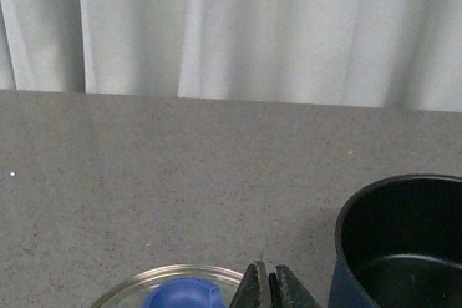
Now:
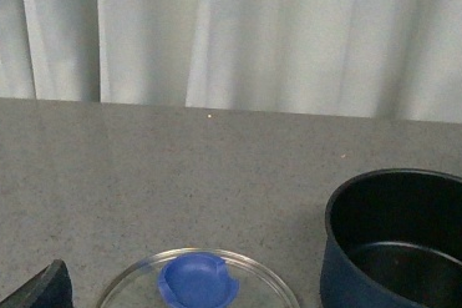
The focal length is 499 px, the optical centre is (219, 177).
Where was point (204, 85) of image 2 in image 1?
[198, 74]
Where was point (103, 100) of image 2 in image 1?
[89, 90]
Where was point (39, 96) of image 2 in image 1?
[18, 86]
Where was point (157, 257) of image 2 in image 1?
[143, 276]
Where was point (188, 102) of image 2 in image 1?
[181, 92]
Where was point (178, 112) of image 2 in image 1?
[170, 104]
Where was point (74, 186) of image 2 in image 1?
[53, 190]
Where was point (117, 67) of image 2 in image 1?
[103, 56]
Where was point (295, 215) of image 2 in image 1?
[299, 222]
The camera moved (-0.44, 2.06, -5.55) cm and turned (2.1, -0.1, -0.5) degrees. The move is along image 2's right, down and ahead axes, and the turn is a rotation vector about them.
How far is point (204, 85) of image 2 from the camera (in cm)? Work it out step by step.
Match in image 1: (198, 74)
Lens distortion: small
With the camera's turn undone = (198, 74) rotated by (-2.1, 0.1, 0.5) degrees = (200, 93)
Disparity in y = 93 - 85 = 8 px, too small to triangulate
Depth by eye ≈ 71.7 cm
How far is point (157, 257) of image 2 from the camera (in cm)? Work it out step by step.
Match in image 1: (143, 276)
Lens distortion: small
With the camera's turn undone = (143, 276) rotated by (-2.1, 0.1, 0.5) degrees = (142, 294)
Disparity in y = 294 - 257 = 37 px
Pixels from centre = 294 - 177 = 117 px
Depth = (focal length × move down - pixels from centre × move ahead) / disparity = (499 × 2.06 - 117 × (-5.55)) / 37 = (1027.94 - (-649.35)) / 37 = 1677.29 / 37 = 45.3 cm
